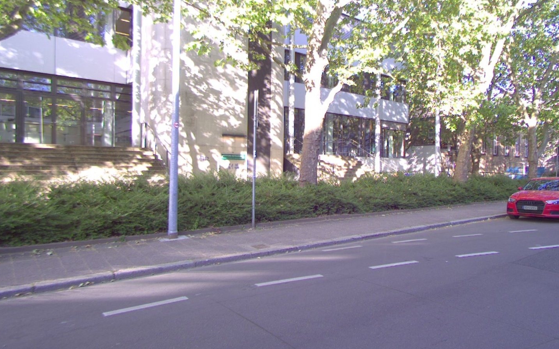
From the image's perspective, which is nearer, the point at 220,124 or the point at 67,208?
the point at 67,208

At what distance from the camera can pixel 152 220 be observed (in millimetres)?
8367

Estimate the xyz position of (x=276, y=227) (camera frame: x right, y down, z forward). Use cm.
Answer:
(-6, 124, 938)

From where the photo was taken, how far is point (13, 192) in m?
7.73

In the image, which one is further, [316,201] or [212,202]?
[316,201]

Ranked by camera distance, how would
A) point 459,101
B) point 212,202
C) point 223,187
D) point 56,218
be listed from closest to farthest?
point 56,218 < point 212,202 < point 223,187 < point 459,101

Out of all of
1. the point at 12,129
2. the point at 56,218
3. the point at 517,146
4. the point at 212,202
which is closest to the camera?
the point at 56,218

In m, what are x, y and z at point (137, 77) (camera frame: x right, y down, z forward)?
(-5.96, -3.93, 16.63)

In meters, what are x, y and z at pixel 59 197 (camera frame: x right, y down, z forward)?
(-4.42, 0.44, 8.14)

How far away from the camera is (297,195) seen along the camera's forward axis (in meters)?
10.8

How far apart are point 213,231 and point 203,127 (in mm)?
9357

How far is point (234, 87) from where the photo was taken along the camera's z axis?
59.8ft

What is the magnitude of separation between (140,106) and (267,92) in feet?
19.4

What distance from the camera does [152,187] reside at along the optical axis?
9.49 m

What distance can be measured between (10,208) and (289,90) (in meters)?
16.1

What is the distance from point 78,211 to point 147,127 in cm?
999

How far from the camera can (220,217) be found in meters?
9.18

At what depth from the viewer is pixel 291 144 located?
2144cm

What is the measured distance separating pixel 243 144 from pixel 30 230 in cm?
1204

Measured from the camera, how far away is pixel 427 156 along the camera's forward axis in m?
42.3

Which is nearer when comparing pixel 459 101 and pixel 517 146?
pixel 459 101

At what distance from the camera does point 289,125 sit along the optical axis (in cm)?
2148

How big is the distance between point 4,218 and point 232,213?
426cm
